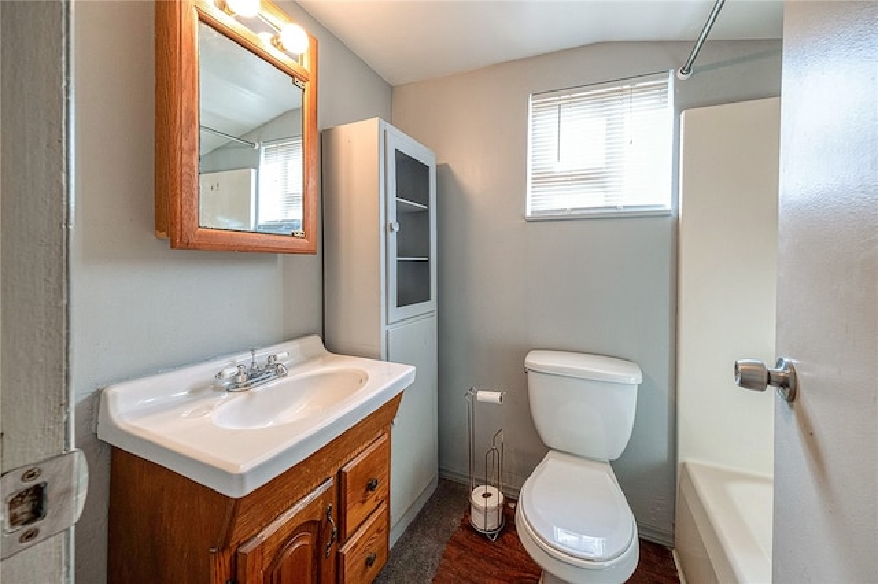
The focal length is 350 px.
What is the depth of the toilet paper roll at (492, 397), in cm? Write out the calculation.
Edges: (476, 395), (503, 398)
True size ≈ 13.2 cm
Apparent size = √((503 - 476)² + (398 - 395)²) = 27 px
Distance = focal length × true size / apparent size = 350 × 13.2 / 27 = 171.1 cm
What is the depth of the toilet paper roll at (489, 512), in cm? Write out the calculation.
Edges: (487, 484), (487, 533)
True size ≈ 22.8 cm
Apparent size = 533 - 484 = 49 px
Distance = focal length × true size / apparent size = 350 × 22.8 / 49 = 162.9 cm
